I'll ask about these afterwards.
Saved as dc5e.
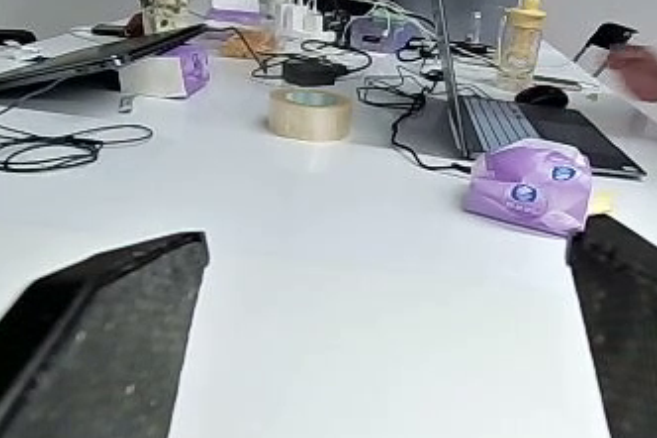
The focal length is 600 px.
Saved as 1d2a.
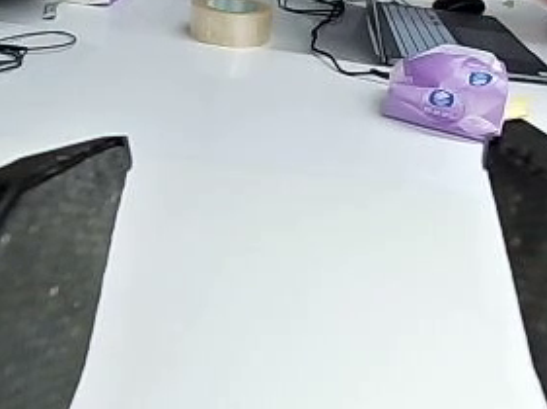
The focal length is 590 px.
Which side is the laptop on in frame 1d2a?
right

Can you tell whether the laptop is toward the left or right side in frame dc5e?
right

